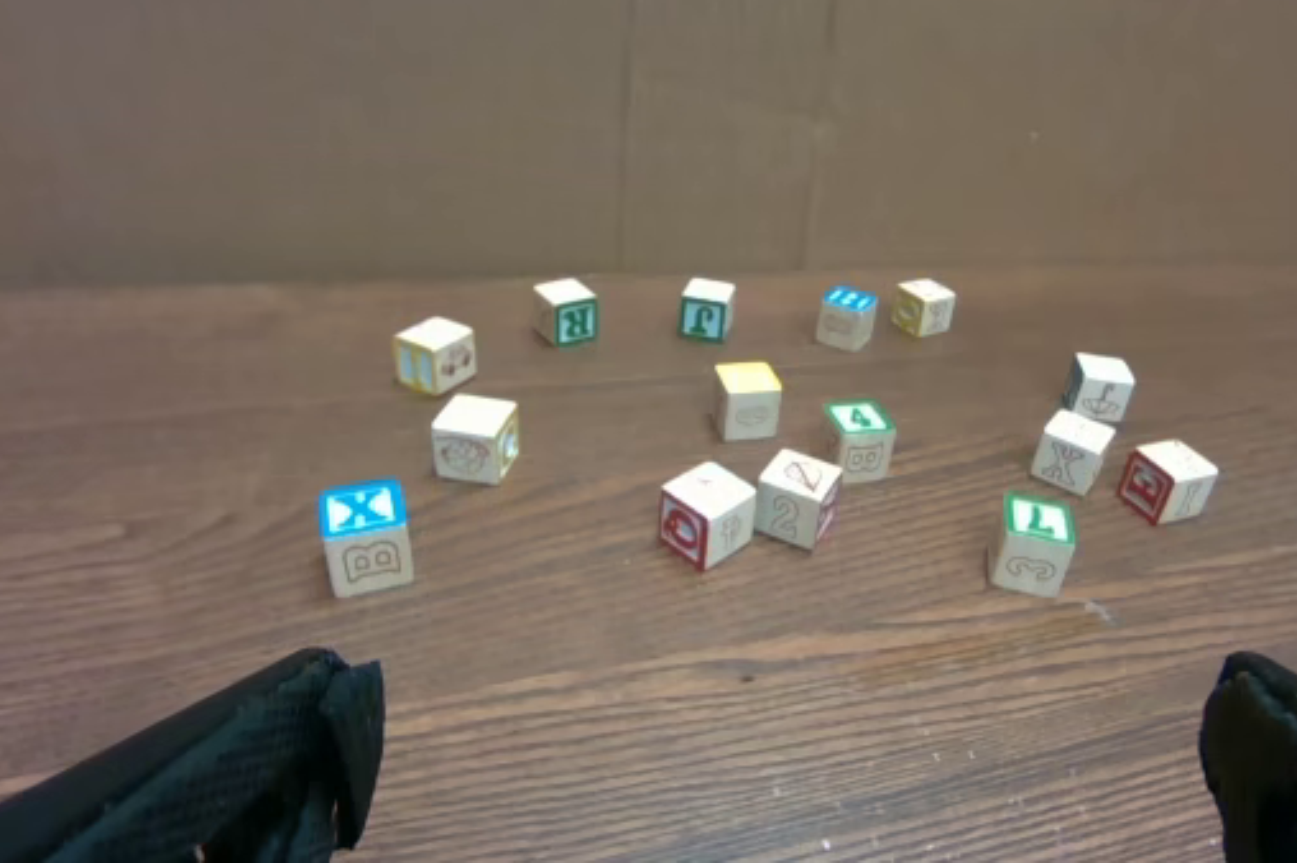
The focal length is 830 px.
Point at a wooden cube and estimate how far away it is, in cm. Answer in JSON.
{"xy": [711, 501], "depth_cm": 35.1}
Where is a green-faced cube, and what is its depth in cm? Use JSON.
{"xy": [1032, 547], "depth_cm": 35.5}
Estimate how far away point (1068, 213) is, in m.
0.738
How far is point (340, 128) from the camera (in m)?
0.533
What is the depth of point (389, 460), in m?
0.400
